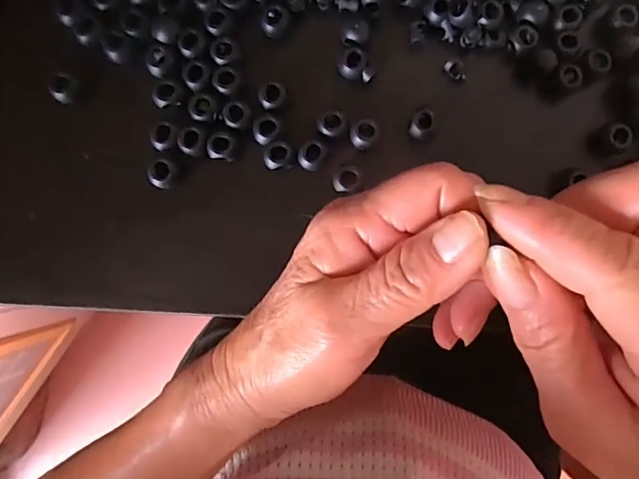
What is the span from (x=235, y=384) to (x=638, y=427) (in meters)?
0.13

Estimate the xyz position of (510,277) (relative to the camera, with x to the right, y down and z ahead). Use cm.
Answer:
(5.9, 1.1, 14.6)

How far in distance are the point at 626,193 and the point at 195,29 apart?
0.20 meters

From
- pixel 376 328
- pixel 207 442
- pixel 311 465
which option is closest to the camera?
pixel 376 328

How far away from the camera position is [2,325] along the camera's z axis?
2.091ft

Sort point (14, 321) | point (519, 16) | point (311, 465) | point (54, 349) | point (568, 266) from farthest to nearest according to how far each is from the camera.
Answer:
point (54, 349), point (14, 321), point (311, 465), point (519, 16), point (568, 266)

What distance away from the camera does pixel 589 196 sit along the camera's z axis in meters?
0.14

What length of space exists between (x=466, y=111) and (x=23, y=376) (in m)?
0.83

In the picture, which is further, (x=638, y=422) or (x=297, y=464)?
(x=297, y=464)

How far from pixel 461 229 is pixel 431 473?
205 millimetres

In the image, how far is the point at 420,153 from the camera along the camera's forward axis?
23.8 centimetres

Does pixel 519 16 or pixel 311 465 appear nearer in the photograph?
pixel 519 16

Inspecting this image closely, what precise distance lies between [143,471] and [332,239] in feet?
0.40

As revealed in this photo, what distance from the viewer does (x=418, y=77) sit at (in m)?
0.24

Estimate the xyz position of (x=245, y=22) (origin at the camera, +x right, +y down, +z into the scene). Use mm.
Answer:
(-36, -106, 230)

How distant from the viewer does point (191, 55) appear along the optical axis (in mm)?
230

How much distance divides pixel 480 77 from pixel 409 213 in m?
0.12

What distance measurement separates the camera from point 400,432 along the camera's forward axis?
305mm

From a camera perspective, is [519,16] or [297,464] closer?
[519,16]

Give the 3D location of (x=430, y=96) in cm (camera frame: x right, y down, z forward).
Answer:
(5.7, -7.3, 23.7)

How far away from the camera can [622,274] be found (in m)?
0.12

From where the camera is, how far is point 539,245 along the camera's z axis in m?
0.14

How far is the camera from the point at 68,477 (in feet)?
0.70
